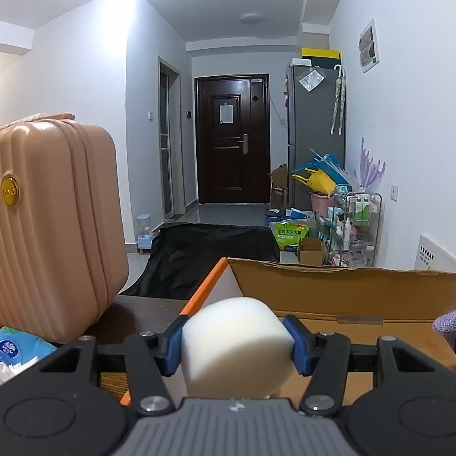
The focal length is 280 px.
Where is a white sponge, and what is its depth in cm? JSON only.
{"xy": [235, 345], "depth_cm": 10.6}
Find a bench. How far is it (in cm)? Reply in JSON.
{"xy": [142, 313], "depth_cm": 33.1}
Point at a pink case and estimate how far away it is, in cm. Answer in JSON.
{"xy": [28, 226], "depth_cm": 19.5}
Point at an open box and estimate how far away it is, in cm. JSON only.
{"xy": [353, 287], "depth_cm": 29.4}
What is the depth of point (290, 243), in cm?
228.0
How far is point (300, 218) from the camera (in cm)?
257.3
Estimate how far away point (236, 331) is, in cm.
11.0
